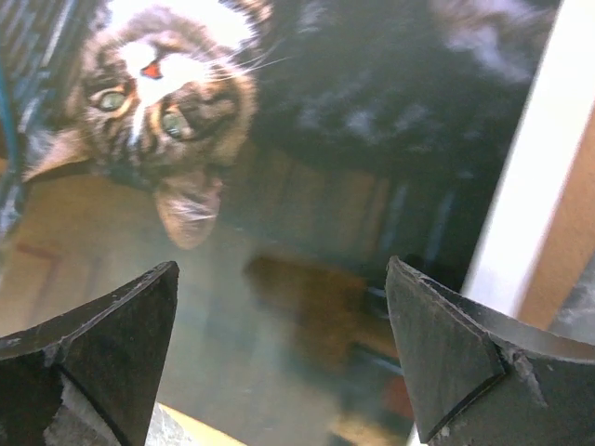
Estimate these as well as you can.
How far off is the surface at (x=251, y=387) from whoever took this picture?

180 mm

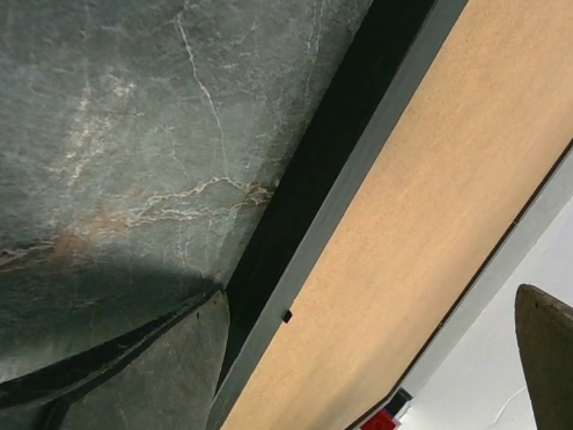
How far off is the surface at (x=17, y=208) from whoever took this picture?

92 mm

